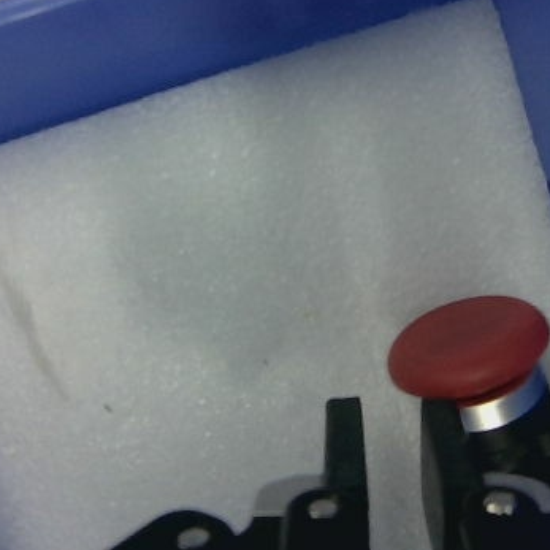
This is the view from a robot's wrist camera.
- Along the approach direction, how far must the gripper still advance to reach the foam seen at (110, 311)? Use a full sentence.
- Along the tool axis, the foam sits beyond the tool tip by 24mm.
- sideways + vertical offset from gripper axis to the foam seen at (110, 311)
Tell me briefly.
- Shift 68mm to the left and 23mm up.
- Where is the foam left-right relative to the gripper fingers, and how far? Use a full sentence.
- I need to move sideways to line up with the foam, and the move is 68mm to the left.
